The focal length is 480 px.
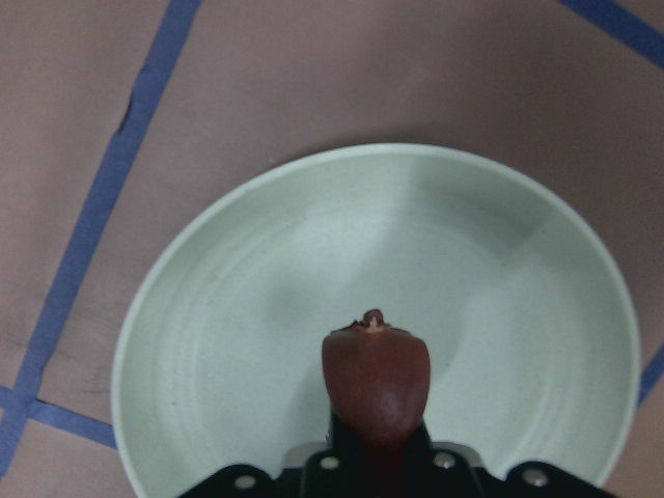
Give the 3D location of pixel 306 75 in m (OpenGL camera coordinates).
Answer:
(-0.011, 0.062, -0.173)

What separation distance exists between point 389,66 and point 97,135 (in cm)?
10.9

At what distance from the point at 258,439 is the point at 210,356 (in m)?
0.044

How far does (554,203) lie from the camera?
0.545 ft

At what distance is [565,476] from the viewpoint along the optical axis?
0.105 m

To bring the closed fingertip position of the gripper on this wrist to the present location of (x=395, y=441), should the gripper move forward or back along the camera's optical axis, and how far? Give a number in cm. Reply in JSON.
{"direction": "back", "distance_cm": 3.3}

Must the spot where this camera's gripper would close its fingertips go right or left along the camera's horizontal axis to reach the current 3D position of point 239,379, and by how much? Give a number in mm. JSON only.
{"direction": "left", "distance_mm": 52}

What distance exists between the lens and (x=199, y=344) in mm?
191

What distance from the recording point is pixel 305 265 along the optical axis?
18.7 cm

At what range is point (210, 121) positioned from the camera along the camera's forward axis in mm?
175

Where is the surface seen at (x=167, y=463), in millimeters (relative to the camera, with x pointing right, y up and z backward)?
(-68, -87, -194)

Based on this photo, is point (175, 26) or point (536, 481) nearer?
point (536, 481)

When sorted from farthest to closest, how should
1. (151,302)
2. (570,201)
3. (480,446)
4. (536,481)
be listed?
1. (480,446)
2. (570,201)
3. (151,302)
4. (536,481)

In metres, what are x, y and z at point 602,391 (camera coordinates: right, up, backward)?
(0.107, -0.058, -0.194)

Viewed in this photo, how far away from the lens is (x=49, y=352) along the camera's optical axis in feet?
0.639

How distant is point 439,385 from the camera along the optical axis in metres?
0.205

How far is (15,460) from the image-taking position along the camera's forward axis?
0.207 m

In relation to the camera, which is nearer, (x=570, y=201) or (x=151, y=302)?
(x=151, y=302)

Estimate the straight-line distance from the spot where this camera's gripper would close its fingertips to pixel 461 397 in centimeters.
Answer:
6.3

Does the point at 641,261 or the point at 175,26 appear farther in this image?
the point at 641,261

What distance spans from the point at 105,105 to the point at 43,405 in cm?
12.7

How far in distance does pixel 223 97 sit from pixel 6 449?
17.7cm

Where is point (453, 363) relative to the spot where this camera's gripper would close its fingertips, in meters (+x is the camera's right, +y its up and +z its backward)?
(0.038, 0.010, -0.042)

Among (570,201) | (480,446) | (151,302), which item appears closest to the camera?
(151,302)

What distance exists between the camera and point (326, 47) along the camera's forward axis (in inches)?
6.72

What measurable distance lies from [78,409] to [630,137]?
250 millimetres

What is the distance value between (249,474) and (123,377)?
0.280ft
